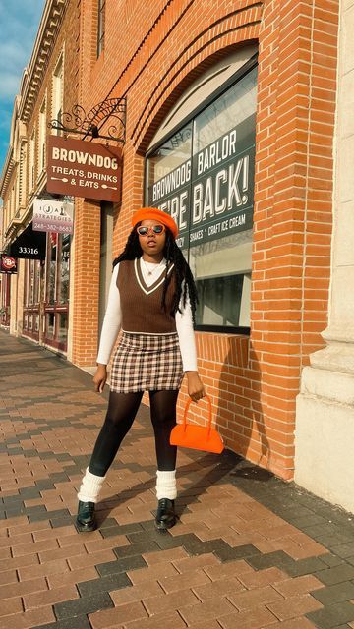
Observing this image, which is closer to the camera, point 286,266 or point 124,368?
point 124,368

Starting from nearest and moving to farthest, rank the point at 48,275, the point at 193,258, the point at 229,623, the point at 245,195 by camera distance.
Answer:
the point at 229,623 < the point at 245,195 < the point at 193,258 < the point at 48,275

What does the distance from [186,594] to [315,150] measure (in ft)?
9.53

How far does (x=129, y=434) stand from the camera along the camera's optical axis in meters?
4.89

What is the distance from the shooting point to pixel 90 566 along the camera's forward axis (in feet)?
7.96

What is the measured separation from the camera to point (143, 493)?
339 cm

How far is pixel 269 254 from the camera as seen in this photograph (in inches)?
147

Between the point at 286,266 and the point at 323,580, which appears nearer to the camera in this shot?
the point at 323,580

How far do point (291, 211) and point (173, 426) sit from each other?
1.70 metres

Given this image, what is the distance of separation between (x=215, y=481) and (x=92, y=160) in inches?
220

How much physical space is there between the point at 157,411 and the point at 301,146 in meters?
2.10

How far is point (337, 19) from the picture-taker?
11.6ft

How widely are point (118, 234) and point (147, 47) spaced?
8.88ft

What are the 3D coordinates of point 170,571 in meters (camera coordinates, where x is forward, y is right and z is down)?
(2.39, -0.03, 1.26)

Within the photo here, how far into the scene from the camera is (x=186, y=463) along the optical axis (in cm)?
403

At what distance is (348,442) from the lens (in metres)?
2.98

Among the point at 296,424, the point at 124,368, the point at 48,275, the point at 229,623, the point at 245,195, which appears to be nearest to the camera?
the point at 229,623

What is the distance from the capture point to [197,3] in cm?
509

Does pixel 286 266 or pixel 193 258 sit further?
pixel 193 258

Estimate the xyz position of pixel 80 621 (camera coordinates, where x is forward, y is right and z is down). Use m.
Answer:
(2.02, -0.40, 1.27)

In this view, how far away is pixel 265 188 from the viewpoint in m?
3.86

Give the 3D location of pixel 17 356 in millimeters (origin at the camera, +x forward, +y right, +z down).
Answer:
(12367, -4058, 1061)

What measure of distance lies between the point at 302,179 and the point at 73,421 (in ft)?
11.6
